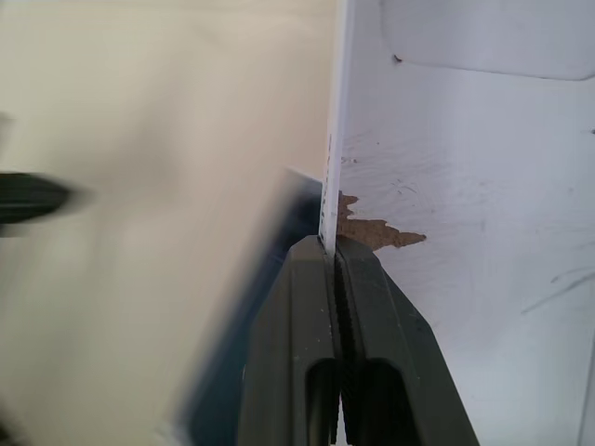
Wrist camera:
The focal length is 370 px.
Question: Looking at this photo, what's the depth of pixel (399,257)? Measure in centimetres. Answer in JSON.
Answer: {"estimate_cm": 12.8}

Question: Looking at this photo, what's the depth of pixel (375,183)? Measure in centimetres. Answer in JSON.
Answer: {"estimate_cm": 12.6}

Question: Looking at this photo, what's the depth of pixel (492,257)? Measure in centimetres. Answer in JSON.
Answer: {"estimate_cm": 13.1}

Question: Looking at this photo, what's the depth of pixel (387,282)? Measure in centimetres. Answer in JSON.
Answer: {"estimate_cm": 7.1}

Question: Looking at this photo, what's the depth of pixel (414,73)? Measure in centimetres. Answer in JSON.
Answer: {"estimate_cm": 13.5}

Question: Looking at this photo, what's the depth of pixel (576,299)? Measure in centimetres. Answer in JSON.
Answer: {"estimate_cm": 13.4}

